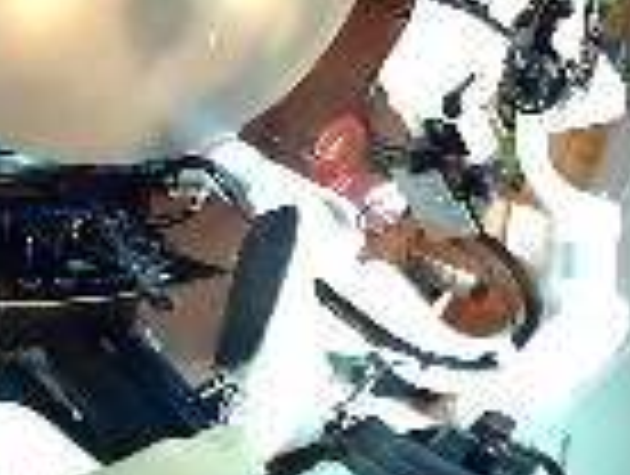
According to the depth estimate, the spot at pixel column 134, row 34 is thirty-three centimetres from the camera.
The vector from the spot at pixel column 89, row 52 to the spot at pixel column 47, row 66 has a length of five centimetres.
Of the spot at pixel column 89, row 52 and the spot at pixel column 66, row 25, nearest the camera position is the spot at pixel column 66, row 25.
